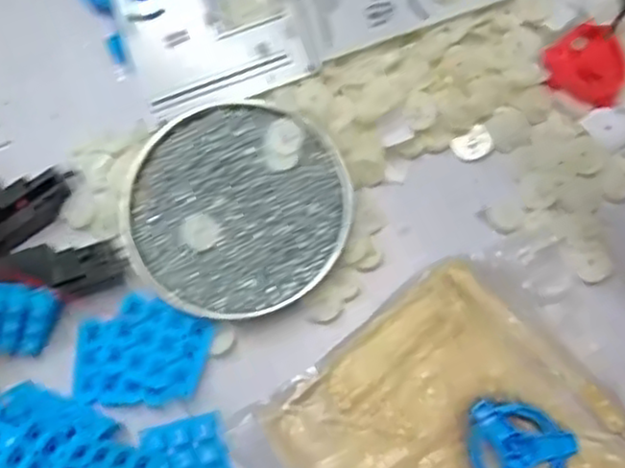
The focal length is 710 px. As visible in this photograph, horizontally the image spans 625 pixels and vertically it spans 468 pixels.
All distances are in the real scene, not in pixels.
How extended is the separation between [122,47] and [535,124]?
10.89 inches

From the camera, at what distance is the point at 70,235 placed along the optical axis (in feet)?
1.480

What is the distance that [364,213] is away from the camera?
455mm

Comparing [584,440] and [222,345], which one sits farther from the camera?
[222,345]

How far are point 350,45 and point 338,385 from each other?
220mm

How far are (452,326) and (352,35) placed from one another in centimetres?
20.0

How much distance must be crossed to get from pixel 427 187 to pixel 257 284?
4.95 inches

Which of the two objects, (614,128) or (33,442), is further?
(614,128)

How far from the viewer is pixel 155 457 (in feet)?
1.346

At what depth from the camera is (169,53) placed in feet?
1.540

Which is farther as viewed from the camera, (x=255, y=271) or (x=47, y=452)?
(x=255, y=271)

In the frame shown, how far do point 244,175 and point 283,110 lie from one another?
48mm

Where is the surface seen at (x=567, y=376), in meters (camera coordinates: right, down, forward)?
(0.137, 0.077, 0.389)

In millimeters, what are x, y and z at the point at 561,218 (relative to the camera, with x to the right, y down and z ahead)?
(152, -10, 441)

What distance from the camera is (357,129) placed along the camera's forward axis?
0.449 m

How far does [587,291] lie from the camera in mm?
432

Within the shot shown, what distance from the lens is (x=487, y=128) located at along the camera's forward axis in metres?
0.456

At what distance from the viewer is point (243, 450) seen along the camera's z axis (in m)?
0.390

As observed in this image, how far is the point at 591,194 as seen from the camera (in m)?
0.449

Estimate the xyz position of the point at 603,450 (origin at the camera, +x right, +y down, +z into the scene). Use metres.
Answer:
(0.154, 0.115, 0.384)

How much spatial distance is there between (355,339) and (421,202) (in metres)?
0.104
